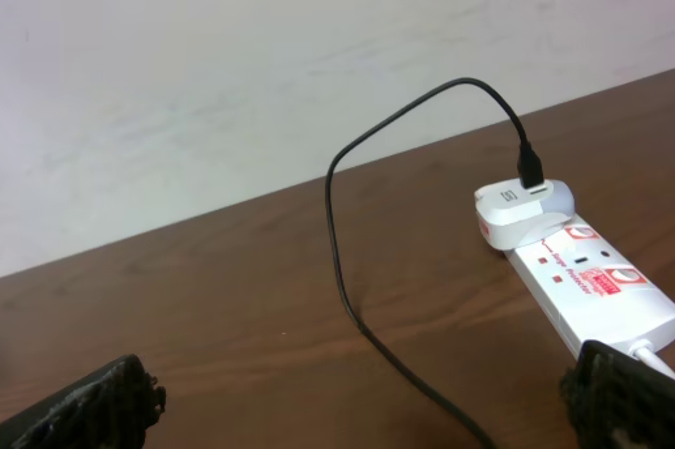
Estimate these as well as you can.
the white adapter at <525, 208> approach depth from fingertips (cm): 22.5
lateral correction for the white adapter at <525, 208>: right
